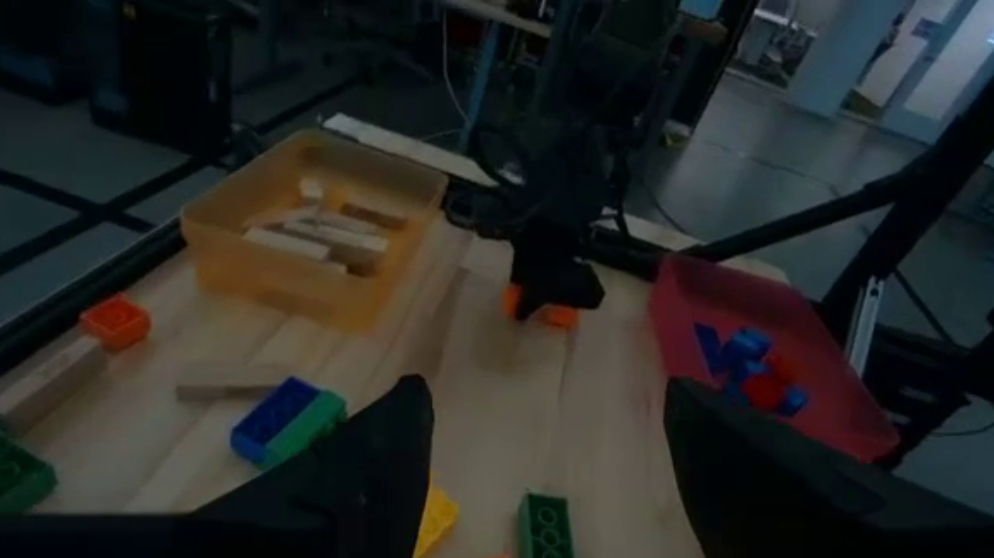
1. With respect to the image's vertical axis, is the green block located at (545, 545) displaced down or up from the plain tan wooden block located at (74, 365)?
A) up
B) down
B
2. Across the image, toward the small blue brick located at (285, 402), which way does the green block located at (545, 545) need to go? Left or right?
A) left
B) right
A
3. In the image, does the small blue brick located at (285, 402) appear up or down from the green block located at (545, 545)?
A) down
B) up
B
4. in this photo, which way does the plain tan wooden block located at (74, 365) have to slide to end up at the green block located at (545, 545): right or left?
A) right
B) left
A
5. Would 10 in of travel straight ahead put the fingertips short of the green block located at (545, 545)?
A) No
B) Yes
A
